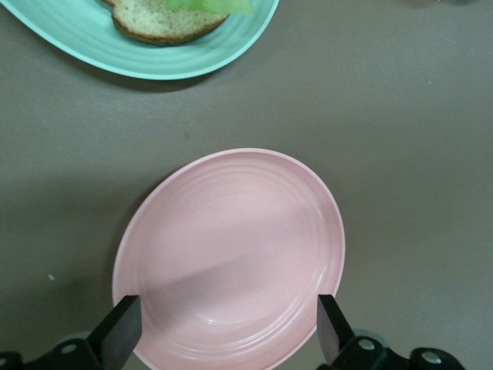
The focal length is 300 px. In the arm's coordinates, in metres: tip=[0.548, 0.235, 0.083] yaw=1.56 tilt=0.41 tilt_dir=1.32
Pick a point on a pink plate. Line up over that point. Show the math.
Pink plate: pixel (229, 250)
Where the gripper would land: (194, 247)
Offset right in the picture ≈ 0.030 m
Offset up in the picture ≈ -0.008 m
Picture right, in the arm's axes = (cos(yaw), sin(yaw)) = (cos(1.56), sin(1.56)) = (0.011, 1.000)
Picture up, in the arm's axes = (-sin(yaw), cos(yaw)) = (-1.000, 0.011)
Move = offset right × picture right + offset up × picture up = 0.030 × (0.011, 1.000) + (-0.008) × (-1.000, 0.011) = (0.008, 0.030) m
New position = tip + move = (0.548, 0.235) + (0.008, 0.030) = (0.556, 0.265) m
Distance to move = √(0.008² + 0.030²) = 0.031 m
Already lined up (within 0.02 m)? 0.031 ≥ 0.02, so no
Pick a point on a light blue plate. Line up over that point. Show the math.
Light blue plate: pixel (78, 26)
Where the gripper would land: (194, 247)
Offset right in the picture ≈ -0.067 m
Offset up in the picture ≈ 0.157 m
Picture right, in the arm's axes = (cos(yaw), sin(yaw)) = (cos(1.56), sin(1.56)) = (0.011, 1.000)
Picture up, in the arm's axes = (-sin(yaw), cos(yaw)) = (-1.000, 0.011)
Move = offset right × picture right + offset up × picture up = -0.067 × (0.011, 1.000) + 0.157 × (-1.000, 0.011) = (-0.158, -0.065) m
New position = tip + move = (0.548, 0.235) + (-0.158, -0.065) = (0.390, 0.170) m
Distance to move = √((-0.158)² + (-0.065)²) = 0.171 m
Already lined up (within 0.02 m)? 0.171 ≥ 0.02, so no
